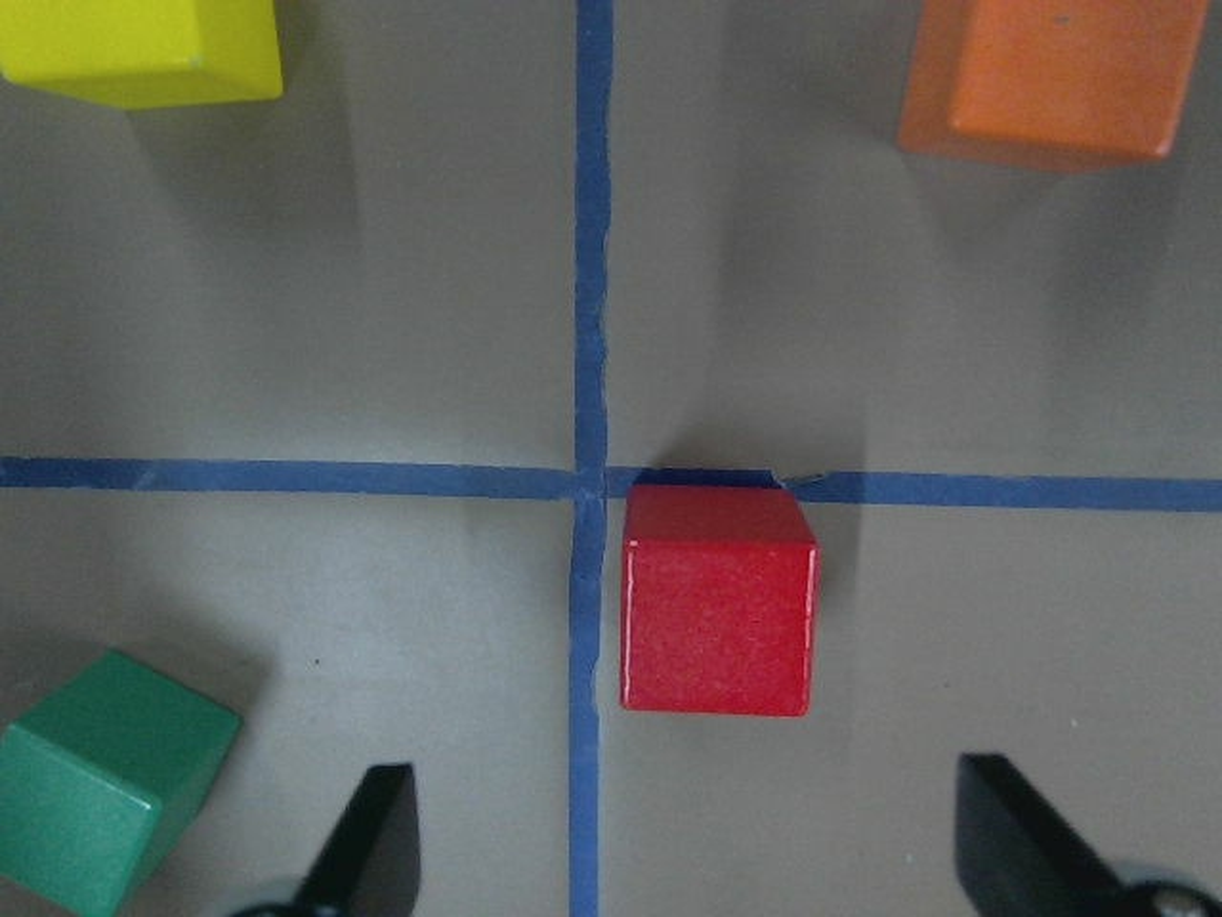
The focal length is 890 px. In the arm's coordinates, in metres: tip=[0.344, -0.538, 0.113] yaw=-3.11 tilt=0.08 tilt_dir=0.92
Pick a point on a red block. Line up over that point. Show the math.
Red block: pixel (718, 593)
Where the gripper would land: (675, 640)
Error right in the image ~ 0.011 m
Error up in the image ~ 0.013 m
Image right, in the arm's axes = (cos(yaw), sin(yaw)) = (cos(-3.11), sin(-3.11)) = (-1.000, -0.032)
Image up, in the arm's axes = (-sin(yaw), cos(yaw)) = (0.032, -1.000)
Move = error right * image right + error up * image up = 0.011 * (-1.000, -0.032) + 0.013 * (0.032, -1.000) = (-0.011, -0.013) m
New position = tip + move = (0.344, -0.538) + (-0.011, -0.013) = (0.333, -0.551) m
Length of the move = sqrt((-0.011)**2 + (-0.013)**2) = 0.017 m
Lined up before the move (within 0.02 m)? 0.017 < 0.02, so yes
